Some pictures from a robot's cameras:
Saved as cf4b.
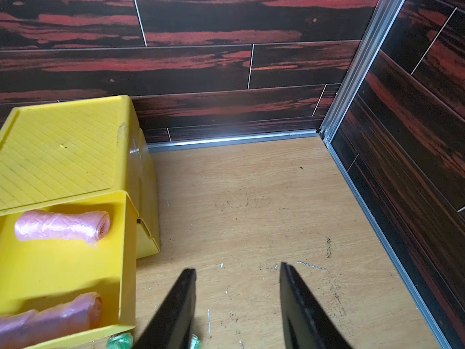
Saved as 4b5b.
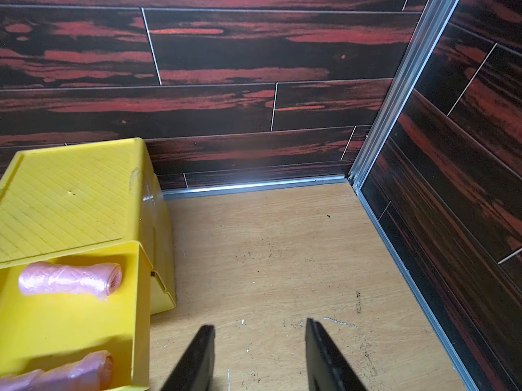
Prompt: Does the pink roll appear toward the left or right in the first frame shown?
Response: left

